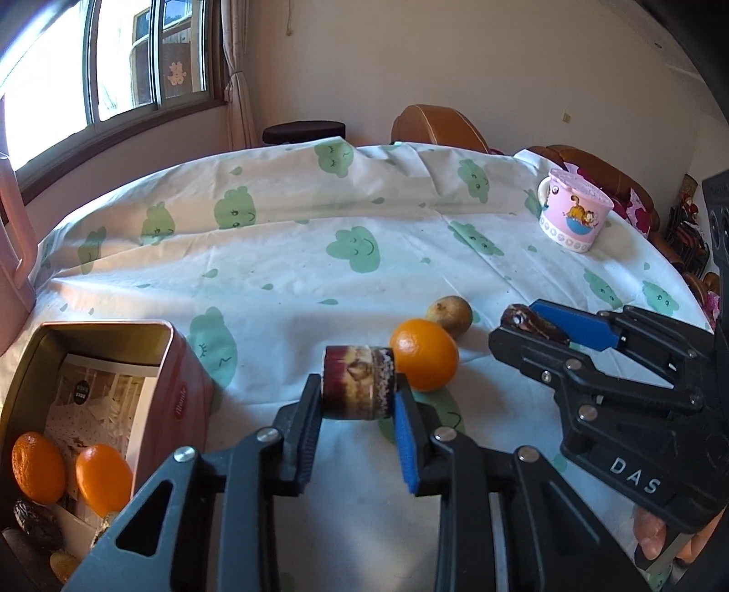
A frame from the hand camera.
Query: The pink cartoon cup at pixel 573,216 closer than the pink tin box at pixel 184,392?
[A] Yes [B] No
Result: B
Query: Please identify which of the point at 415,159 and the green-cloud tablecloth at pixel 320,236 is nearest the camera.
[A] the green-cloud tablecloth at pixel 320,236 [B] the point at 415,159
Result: A
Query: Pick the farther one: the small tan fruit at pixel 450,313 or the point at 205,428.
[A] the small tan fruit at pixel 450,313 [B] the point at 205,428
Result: A
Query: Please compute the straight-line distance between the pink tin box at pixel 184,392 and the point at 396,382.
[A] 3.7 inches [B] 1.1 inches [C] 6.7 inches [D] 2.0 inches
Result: A
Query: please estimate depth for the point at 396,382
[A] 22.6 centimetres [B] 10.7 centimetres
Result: B
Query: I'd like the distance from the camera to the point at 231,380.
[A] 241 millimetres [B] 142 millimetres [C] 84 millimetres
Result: B
